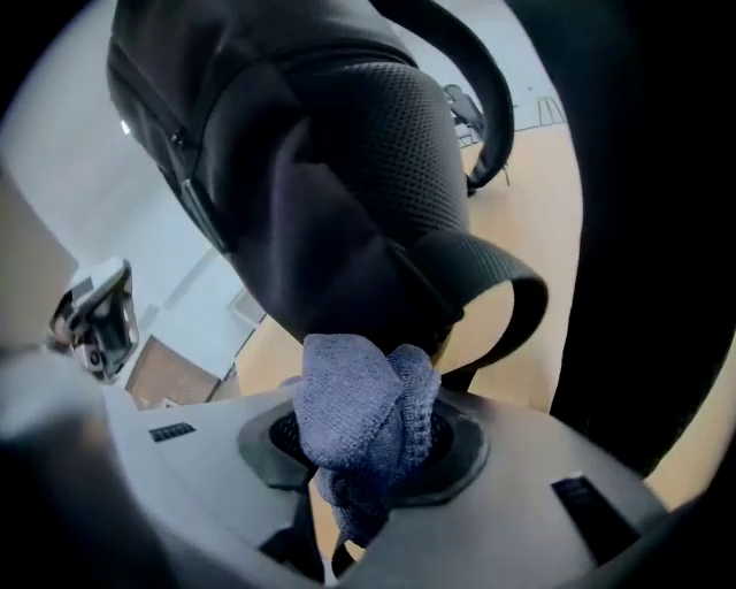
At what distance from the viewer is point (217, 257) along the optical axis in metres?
2.266

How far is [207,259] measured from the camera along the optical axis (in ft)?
7.063

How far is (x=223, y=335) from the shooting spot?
7.771 feet

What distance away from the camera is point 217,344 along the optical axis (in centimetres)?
223.0

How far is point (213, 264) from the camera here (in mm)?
2223

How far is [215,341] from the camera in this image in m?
2.223

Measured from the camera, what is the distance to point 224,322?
2393 mm

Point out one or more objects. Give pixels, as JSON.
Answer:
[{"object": "bunched blue-grey cloth", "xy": [367, 408]}]

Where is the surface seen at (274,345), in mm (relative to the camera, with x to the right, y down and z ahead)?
(-158, 94, 278)

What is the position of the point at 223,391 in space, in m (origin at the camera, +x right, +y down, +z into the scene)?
(-1.973, 1.399, 1.841)

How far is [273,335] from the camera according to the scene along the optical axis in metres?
0.309
